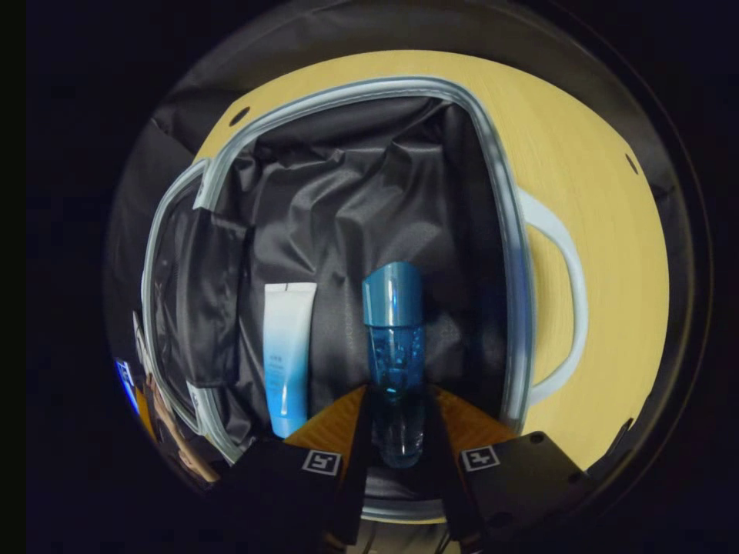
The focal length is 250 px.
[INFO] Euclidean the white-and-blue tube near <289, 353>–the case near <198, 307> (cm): 8.6
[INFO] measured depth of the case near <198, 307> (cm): 15.7
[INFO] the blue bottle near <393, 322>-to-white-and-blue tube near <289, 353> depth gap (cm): 4.6
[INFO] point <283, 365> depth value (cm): 16.1
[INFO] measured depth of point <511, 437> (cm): 6.4
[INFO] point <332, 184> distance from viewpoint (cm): 18.6
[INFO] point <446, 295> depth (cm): 15.0
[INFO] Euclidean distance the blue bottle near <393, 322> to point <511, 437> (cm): 8.5
